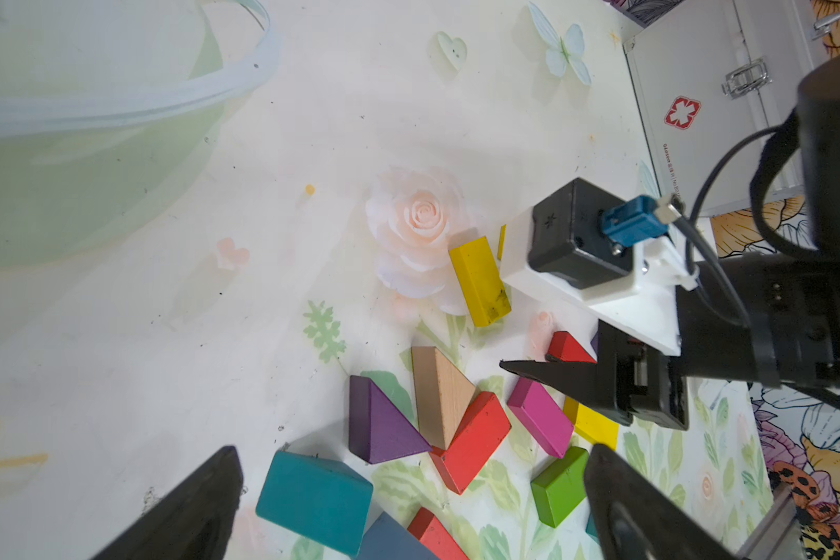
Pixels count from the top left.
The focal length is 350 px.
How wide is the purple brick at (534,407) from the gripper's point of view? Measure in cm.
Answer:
~3.3 cm
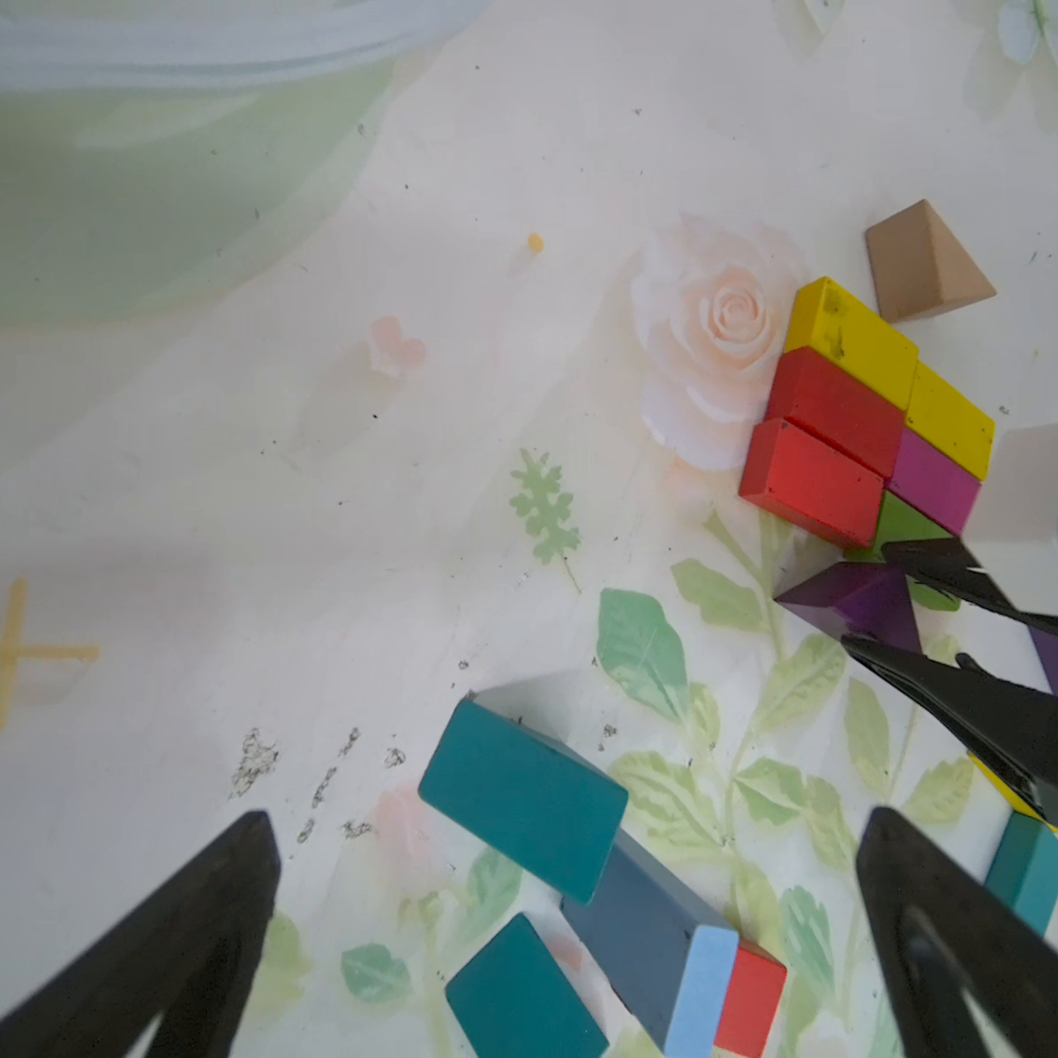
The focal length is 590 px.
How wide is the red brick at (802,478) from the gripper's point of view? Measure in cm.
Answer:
~3.3 cm
